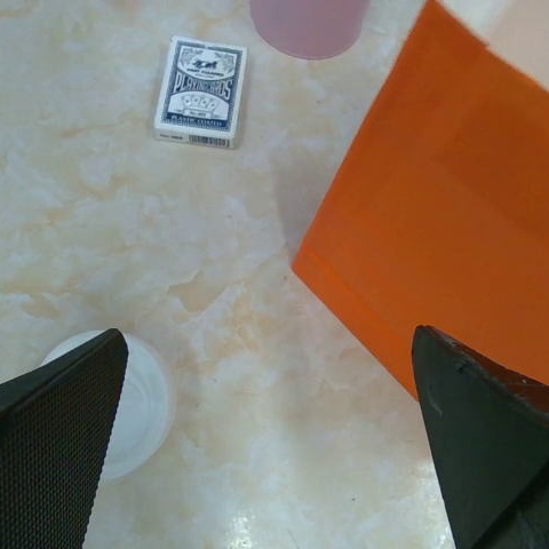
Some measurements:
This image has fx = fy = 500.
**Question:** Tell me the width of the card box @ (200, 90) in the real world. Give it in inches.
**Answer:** 2.6 in.

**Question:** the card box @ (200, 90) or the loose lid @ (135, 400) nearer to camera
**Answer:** The loose lid.

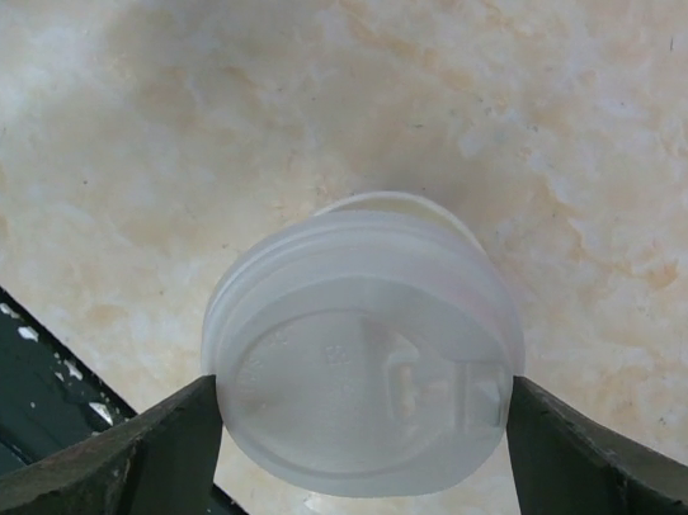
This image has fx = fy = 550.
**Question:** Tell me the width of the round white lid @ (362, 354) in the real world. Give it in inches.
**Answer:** 3.0 in.

